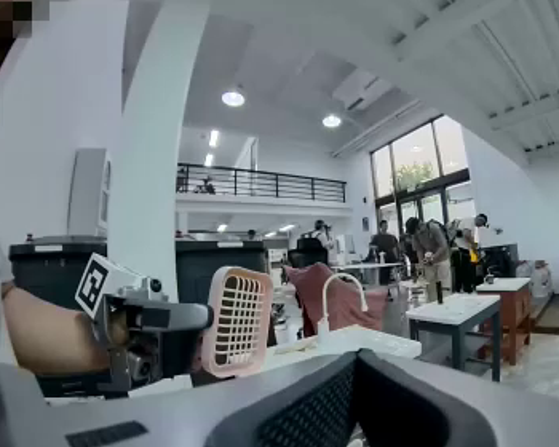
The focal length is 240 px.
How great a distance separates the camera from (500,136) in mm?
2427

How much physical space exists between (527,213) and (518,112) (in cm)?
234.1

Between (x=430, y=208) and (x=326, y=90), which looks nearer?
(x=430, y=208)

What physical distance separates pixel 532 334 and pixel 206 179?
7.82 meters

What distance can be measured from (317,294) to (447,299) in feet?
3.42

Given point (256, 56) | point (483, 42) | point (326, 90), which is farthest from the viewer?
point (326, 90)

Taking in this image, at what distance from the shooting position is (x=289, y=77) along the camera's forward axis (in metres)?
5.75

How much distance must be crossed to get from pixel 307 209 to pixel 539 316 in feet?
20.72

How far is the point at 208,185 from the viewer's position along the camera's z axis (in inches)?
283.45

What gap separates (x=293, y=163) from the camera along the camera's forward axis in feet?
25.19

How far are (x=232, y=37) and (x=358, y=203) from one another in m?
5.77

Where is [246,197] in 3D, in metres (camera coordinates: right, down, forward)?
(-0.903, -0.714, 6.839)

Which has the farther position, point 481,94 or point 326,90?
point 326,90

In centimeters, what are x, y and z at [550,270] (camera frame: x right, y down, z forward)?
(464.6, 84.6, 244.2)

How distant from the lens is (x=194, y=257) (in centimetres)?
116.0

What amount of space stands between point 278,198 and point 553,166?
6.71 m

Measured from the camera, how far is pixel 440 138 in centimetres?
505.7

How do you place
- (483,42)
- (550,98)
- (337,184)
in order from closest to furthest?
1. (483,42)
2. (550,98)
3. (337,184)

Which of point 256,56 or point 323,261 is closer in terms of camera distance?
point 323,261

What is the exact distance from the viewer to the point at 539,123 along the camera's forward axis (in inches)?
79.20

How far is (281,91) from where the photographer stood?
20.716 ft

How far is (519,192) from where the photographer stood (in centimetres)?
306.6

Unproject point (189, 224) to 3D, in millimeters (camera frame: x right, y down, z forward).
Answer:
(-2755, 15, 7629)
